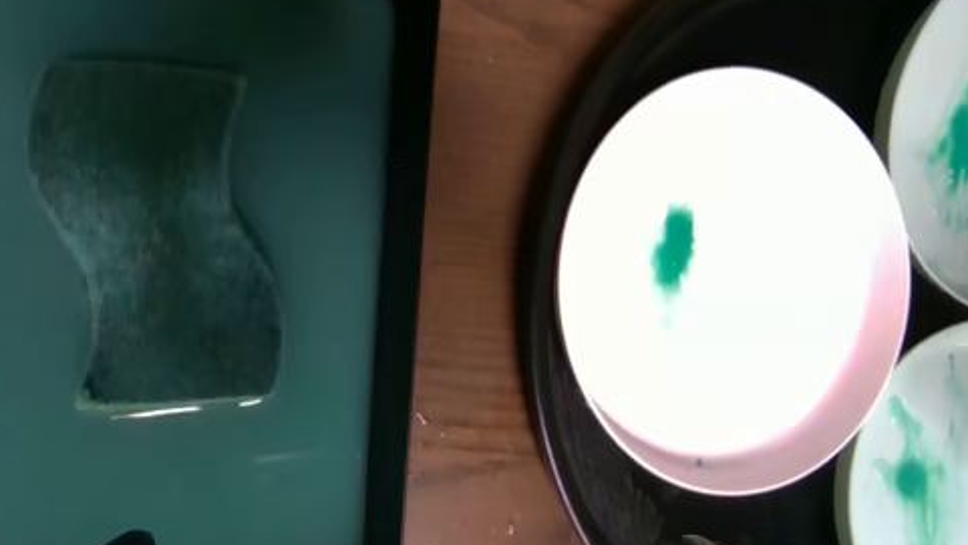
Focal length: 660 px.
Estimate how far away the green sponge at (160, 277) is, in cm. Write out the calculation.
True size ≈ 12.3 cm
Endpoints: (127, 64), (181, 405)
Size in pixels = √((181 - 127)² + (405 - 64)²) = 345 px
Depth = focal length × true size / size in pixels = 660 × 12.3 / 345 = 23.5 cm
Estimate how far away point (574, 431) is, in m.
0.281
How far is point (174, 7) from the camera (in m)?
0.237
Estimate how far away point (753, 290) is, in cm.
29.9
